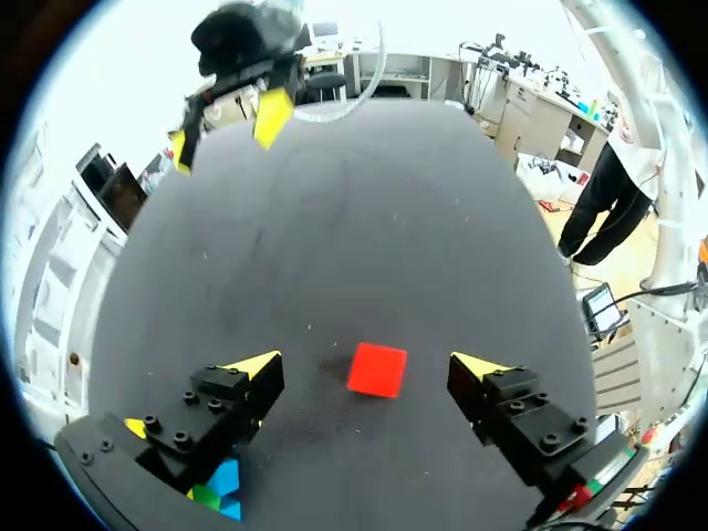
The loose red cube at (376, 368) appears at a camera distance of 132 millimetres.
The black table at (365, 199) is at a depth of 247 millimetres.
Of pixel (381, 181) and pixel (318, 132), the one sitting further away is pixel (318, 132).
